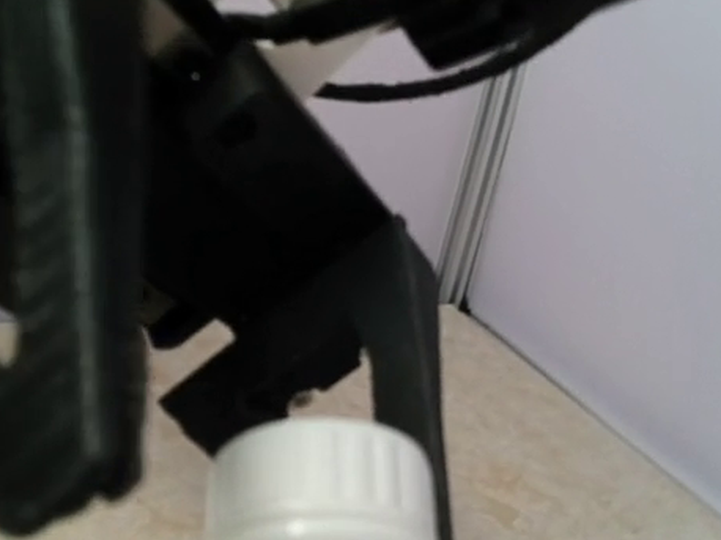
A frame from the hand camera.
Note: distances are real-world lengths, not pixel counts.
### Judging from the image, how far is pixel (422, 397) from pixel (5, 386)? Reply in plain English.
That's roughly 0.091 meters.

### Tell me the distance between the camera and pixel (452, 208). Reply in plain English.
Approximately 0.970 meters.

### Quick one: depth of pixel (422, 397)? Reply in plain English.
Roughly 0.147 meters from the viewpoint.

